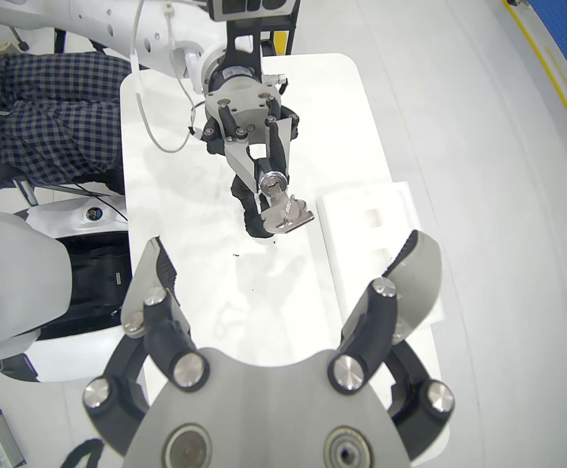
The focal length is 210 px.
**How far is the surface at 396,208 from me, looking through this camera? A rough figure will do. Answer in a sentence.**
The surface at 396,208 is at a depth of 46 cm.

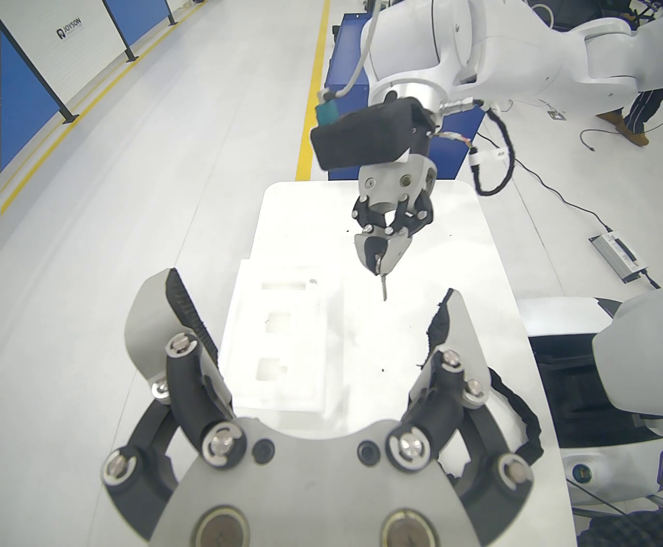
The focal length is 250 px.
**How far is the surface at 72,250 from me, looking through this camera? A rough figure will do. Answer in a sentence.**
The surface at 72,250 is at a depth of 148 cm.

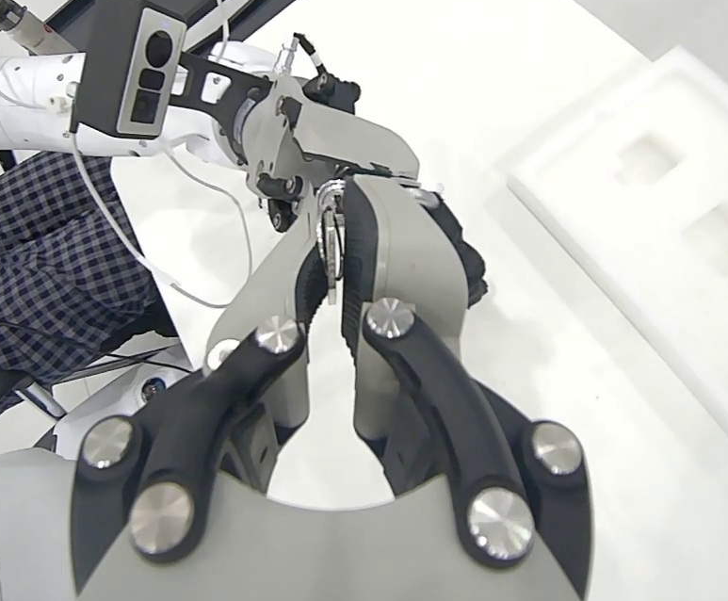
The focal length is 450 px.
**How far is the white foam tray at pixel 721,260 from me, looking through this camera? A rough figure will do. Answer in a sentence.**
The white foam tray at pixel 721,260 is at a depth of 38 cm.

